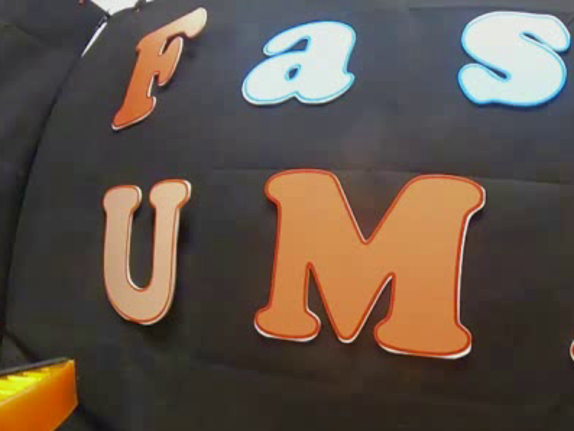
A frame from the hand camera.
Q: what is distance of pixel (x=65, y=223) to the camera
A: Roughly 104.3 cm from the viewpoint.
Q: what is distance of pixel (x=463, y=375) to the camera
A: Roughly 61.1 cm from the viewpoint.
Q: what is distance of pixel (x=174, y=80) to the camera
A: Roughly 100.1 cm from the viewpoint.
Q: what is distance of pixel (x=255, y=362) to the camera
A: Roughly 76.8 cm from the viewpoint.
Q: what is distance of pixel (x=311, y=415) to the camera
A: Roughly 71.1 cm from the viewpoint.
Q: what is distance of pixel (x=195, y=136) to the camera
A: Roughly 92.3 cm from the viewpoint.
